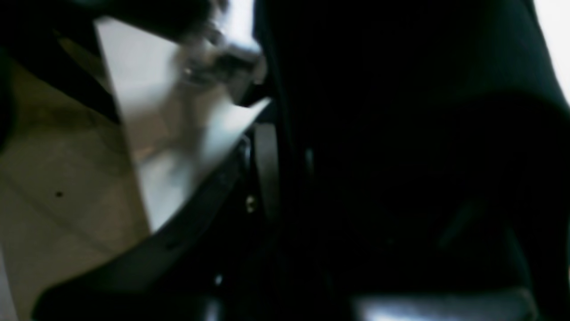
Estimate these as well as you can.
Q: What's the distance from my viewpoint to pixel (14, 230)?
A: 95.6 centimeters
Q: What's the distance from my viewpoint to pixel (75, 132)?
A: 104.2 centimeters
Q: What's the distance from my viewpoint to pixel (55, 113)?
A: 105.9 centimeters
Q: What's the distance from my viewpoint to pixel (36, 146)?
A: 102.9 centimeters
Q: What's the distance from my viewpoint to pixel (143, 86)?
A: 20.8 centimeters
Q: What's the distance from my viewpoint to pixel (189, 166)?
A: 19.2 centimeters
